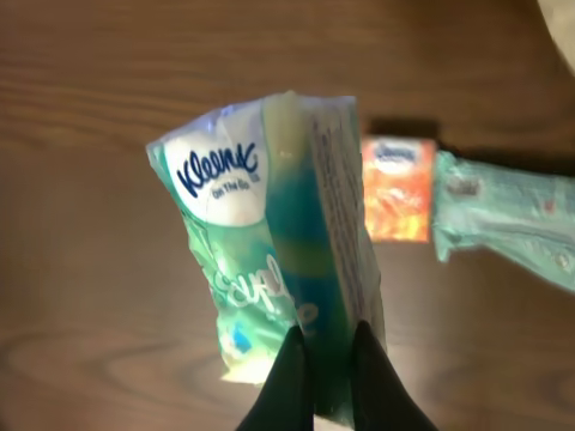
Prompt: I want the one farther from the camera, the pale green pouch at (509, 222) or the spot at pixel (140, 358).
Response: The spot at pixel (140, 358) is further.

